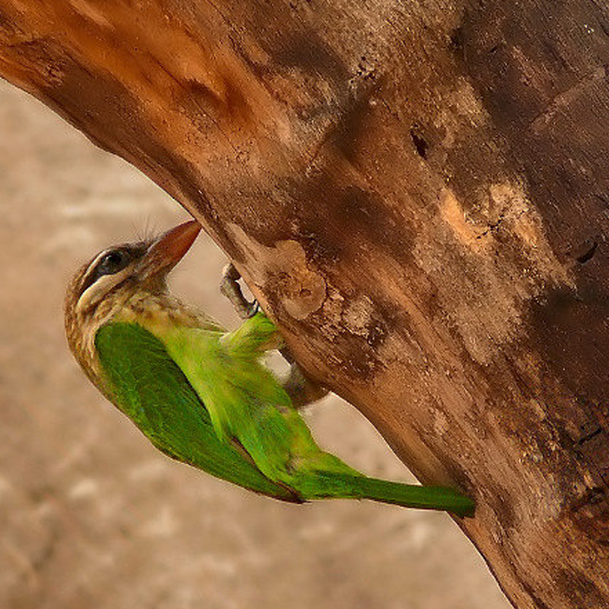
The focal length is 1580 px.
Across, is the green bird bigger than 90 millimetres? Reply YES or NO.

NO.

Depth estimate for the green bird, please. Use mm. Roughly is fine. Tell me briefly.

From the viewpoint of this photo, the green bird is 499 millimetres away.

